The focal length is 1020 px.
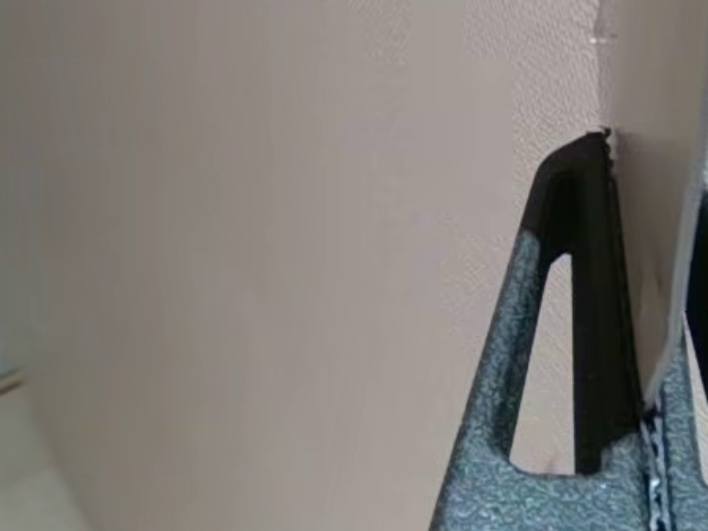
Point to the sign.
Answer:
[677, 18]

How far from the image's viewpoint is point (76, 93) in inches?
21.08

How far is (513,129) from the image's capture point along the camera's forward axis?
0.766ft

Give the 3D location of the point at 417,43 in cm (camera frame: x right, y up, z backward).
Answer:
(1.6, 5.6, -25.4)

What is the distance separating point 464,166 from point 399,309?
76 millimetres

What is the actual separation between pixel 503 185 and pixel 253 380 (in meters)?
0.253

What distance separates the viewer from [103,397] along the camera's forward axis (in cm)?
79.7

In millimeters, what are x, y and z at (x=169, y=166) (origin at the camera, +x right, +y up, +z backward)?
(-77, 43, -456)

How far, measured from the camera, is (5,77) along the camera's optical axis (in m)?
0.658

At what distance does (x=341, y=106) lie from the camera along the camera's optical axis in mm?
301

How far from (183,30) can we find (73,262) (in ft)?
1.131

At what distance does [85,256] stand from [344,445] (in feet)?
0.991

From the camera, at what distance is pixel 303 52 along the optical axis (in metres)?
0.308

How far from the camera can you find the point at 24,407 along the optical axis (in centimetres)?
128.1

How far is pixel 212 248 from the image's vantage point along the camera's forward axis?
0.451 m

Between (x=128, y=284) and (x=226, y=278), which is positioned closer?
(x=226, y=278)
